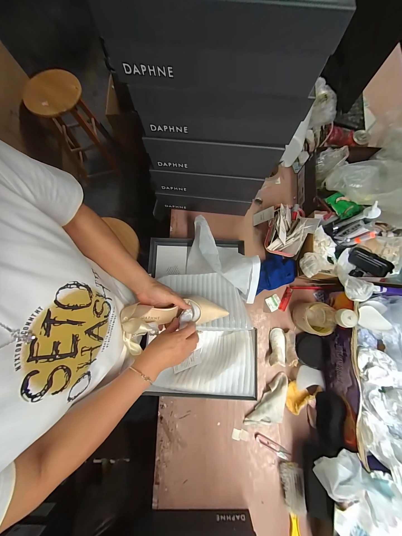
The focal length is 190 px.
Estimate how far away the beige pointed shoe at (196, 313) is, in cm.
43.9
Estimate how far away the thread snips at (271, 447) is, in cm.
54.4
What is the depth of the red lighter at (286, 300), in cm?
62.1
